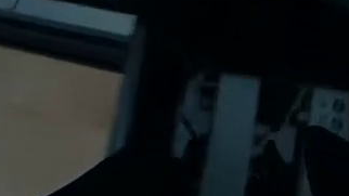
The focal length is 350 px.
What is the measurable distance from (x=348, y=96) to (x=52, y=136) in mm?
173

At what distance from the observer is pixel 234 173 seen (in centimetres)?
13.7

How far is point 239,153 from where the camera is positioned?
0.139m

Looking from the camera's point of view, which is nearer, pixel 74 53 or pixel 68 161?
pixel 68 161

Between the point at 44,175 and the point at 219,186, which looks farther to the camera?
the point at 44,175

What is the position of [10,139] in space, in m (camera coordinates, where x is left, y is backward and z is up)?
(0.102, -0.228, -0.025)

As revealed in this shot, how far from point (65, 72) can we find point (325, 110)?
178mm

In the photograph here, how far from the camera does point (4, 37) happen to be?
254mm

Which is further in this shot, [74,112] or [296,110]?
[74,112]

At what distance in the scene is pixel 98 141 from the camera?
0.731ft

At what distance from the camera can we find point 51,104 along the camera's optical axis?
238 mm

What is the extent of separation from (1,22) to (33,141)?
0.091 m

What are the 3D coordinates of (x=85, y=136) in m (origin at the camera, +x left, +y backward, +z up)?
(0.055, -0.225, -0.024)

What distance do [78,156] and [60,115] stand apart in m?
0.032

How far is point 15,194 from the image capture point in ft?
0.689

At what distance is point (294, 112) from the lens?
0.462 feet

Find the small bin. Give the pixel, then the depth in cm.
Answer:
(286,42), 12.6 cm

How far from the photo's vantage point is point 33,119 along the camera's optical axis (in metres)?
0.233
